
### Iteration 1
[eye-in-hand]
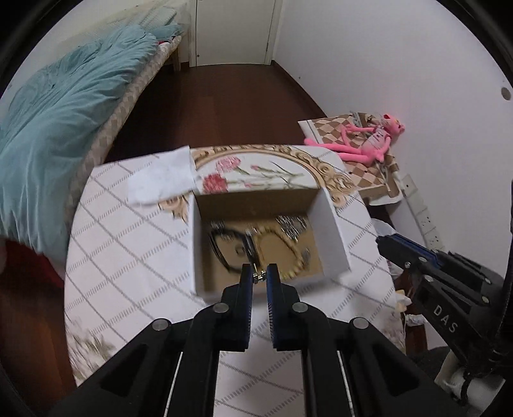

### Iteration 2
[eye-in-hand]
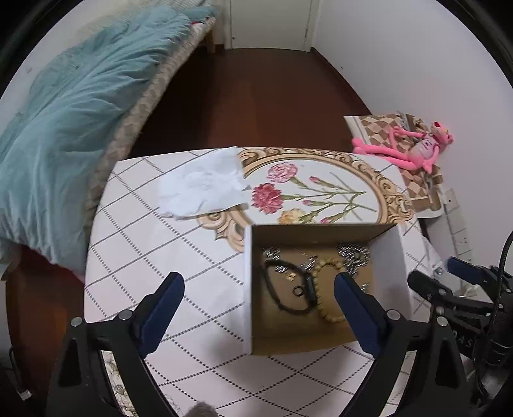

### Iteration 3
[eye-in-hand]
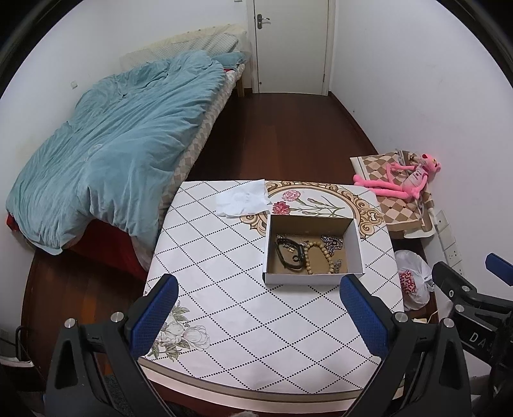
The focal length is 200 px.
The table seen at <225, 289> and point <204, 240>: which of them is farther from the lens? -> point <204, 240>
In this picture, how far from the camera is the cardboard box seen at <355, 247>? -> 0.35 m
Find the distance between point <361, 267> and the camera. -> 0.31 m
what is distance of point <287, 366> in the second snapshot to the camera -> 0.19 m
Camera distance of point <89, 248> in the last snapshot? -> 0.54 m
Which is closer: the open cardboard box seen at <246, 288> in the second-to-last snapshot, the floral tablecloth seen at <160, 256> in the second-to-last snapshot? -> the open cardboard box
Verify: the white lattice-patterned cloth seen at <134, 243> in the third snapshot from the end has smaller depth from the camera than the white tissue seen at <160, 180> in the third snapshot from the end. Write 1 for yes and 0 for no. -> 1
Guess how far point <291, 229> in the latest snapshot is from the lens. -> 0.42 m
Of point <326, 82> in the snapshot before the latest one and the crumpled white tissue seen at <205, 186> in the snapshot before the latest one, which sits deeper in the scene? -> point <326, 82> in the snapshot before the latest one
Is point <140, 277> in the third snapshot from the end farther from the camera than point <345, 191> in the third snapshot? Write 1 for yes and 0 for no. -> 0
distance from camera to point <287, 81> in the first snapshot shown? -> 1.58 m
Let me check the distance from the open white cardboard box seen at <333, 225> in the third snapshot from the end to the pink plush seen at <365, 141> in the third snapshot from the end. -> 0.73 m
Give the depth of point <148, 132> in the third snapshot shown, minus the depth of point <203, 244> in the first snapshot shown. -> 0.21 m
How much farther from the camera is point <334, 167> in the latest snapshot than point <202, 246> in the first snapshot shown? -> 0.97 m
